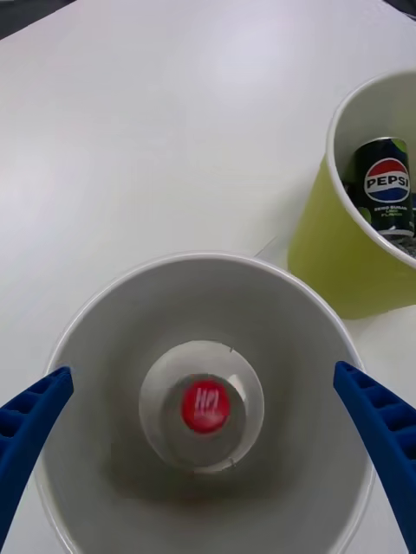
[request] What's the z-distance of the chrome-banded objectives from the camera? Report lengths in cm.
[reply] not in this picture
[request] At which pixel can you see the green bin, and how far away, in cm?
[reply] (324, 251), 33.4 cm
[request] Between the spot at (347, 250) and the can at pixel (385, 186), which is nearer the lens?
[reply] the spot at (347, 250)
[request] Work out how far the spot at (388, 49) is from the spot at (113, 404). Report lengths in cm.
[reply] 74.7 cm
